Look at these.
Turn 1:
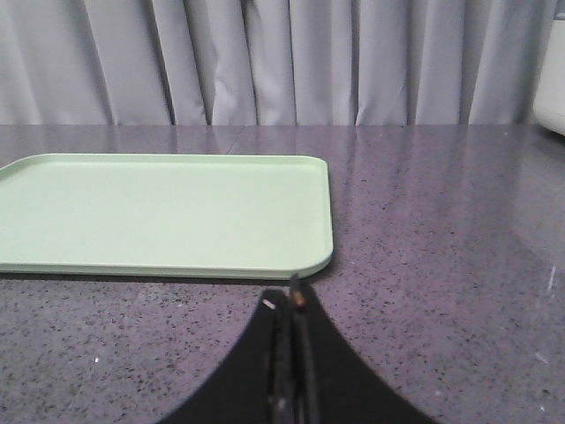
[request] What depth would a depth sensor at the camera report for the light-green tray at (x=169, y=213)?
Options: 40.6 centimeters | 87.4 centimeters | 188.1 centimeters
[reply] 40.6 centimeters
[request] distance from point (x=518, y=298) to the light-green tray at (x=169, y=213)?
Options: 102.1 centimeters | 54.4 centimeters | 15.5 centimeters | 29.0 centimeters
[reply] 29.0 centimeters
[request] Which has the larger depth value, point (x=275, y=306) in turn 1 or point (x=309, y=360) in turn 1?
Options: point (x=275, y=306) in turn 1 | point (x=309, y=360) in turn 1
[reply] point (x=275, y=306) in turn 1
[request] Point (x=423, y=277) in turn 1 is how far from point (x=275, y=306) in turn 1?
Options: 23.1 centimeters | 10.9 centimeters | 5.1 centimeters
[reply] 23.1 centimeters
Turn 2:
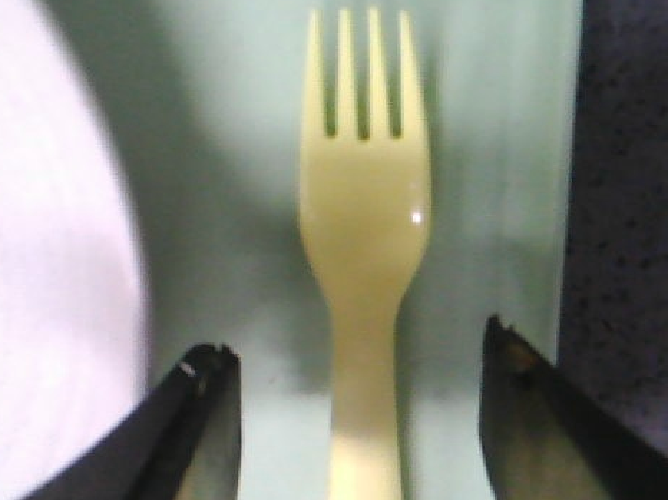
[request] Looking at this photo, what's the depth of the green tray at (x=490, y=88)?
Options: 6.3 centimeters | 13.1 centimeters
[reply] 13.1 centimeters
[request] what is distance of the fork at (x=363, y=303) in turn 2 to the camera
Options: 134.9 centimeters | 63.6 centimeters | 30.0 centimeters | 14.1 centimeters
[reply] 14.1 centimeters
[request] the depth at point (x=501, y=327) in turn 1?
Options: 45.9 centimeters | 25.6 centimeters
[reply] 25.6 centimeters
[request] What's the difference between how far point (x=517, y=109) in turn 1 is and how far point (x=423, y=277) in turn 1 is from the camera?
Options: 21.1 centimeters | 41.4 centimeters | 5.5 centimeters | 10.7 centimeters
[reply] 41.4 centimeters
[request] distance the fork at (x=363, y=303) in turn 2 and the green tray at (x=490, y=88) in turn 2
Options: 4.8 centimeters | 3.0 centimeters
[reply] 4.8 centimeters
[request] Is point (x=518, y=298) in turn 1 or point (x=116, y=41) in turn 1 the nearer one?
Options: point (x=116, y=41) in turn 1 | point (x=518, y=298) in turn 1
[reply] point (x=518, y=298) in turn 1
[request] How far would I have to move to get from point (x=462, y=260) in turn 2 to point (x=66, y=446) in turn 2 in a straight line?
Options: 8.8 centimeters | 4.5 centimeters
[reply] 8.8 centimeters
